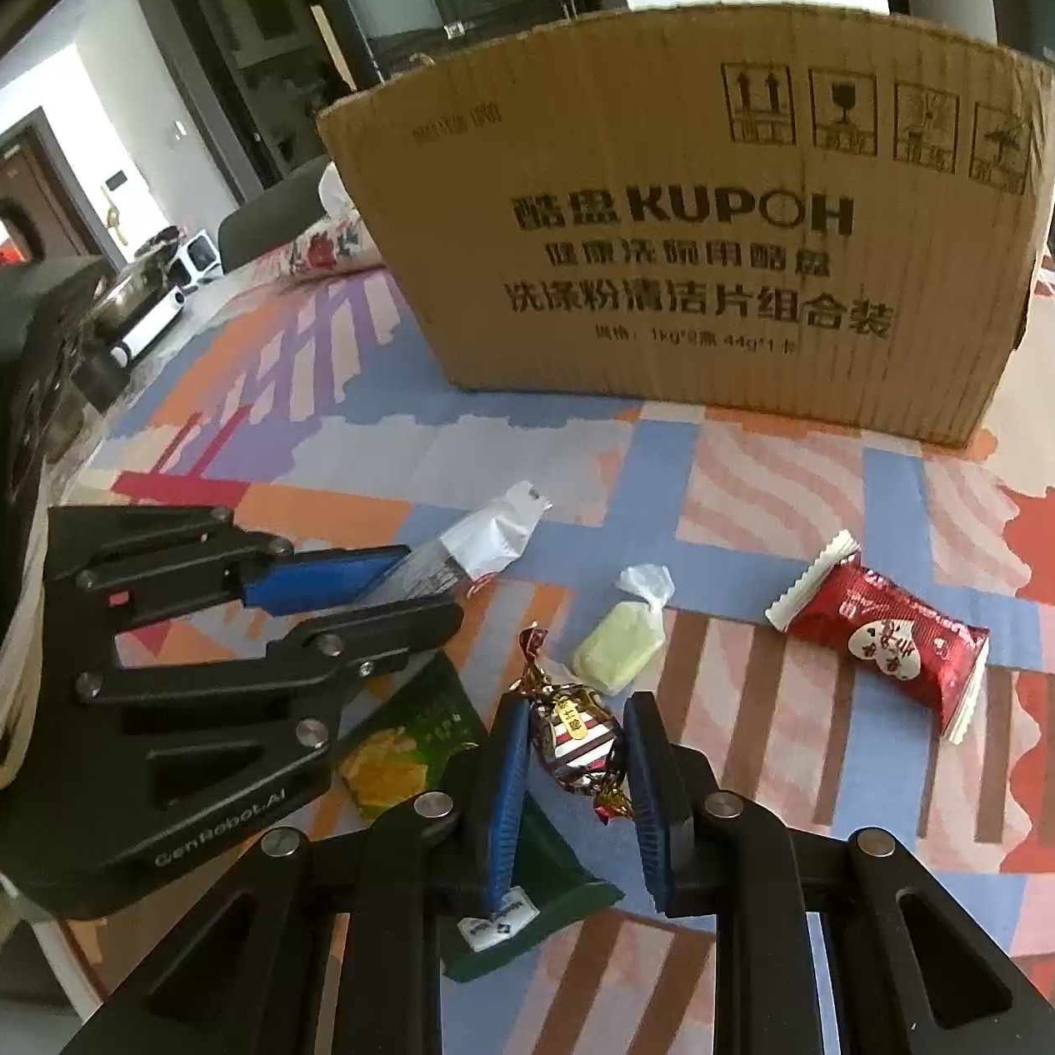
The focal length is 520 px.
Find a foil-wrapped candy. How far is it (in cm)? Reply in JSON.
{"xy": [575, 733], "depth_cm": 10.4}
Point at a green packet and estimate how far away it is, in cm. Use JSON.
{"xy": [399, 752], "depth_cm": 13.6}
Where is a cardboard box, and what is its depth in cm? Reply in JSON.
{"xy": [797, 211], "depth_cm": 10.5}
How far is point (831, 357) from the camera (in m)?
0.146
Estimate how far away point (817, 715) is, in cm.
12.4
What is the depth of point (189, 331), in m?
0.554
